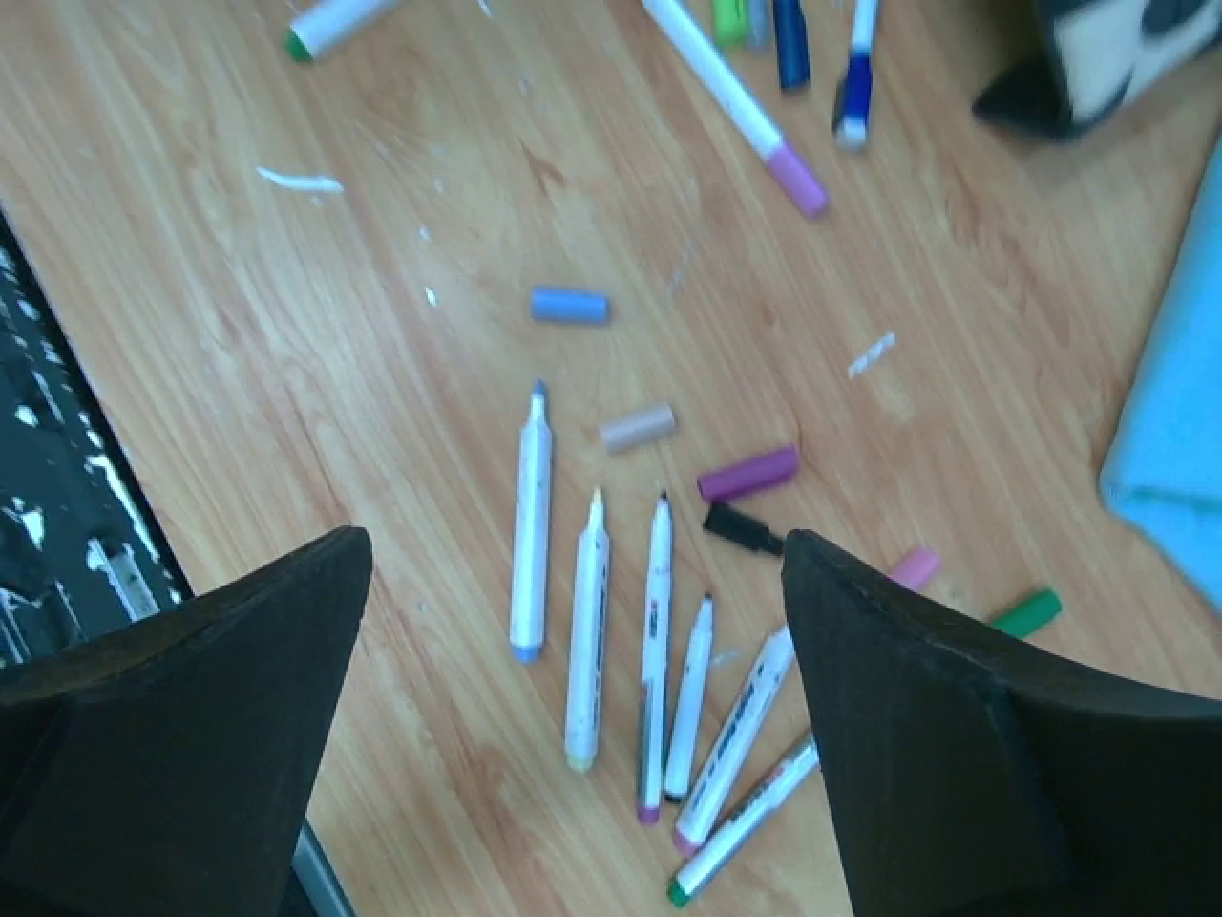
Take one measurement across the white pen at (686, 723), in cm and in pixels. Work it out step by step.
Real size ≈ 8.3 cm
Edges: (673, 802), (709, 595)
Apparent size = √((709 − 673)² + (802 − 595)²) = 210 px
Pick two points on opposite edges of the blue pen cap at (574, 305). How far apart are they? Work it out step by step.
Real size ≈ 3.1 cm
Edges: (531, 303), (607, 307)
Apparent size = √((607 − 531)² + (307 − 303)²) = 76 px
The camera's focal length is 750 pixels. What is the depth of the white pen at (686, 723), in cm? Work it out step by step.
Distance from the camera = focal length × real size ÷ apparent size = 750 × 8.3 ÷ 210 = 29.6 cm
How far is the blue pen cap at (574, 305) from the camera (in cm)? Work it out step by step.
Distance from the camera = focal length × real size ÷ apparent size = 750 × 3.1 ÷ 76 = 30.6 cm
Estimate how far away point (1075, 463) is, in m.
0.32
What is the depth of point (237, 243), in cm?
30.0
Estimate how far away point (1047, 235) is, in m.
0.33
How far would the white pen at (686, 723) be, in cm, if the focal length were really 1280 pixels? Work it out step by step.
Distance from the camera = focal length × real size ÷ apparent size = 1280 × 8.3 ÷ 210 = 50.6 cm
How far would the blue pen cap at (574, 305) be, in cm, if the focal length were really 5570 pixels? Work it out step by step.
Distance from the camera = focal length × real size ÷ apparent size = 5570 × 3.1 ÷ 76 = 227.2 cm
